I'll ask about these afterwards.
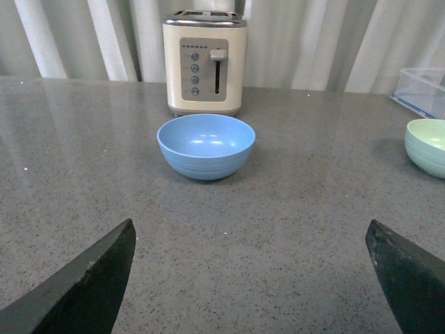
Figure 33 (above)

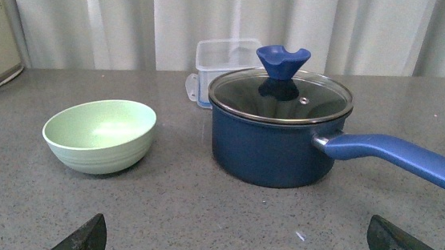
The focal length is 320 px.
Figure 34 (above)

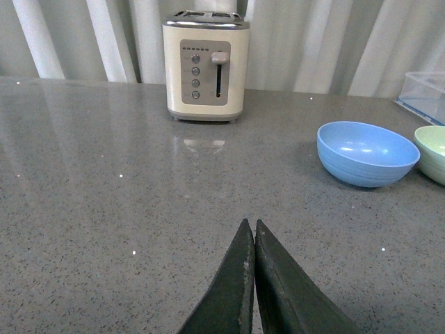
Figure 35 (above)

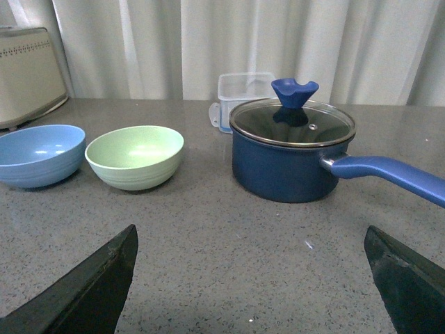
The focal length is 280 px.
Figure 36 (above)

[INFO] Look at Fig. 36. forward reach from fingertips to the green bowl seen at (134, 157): 312 millimeters
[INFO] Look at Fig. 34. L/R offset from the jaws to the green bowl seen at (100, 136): left 151 millimeters
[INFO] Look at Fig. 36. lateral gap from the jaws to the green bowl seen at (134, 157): left 147 millimeters
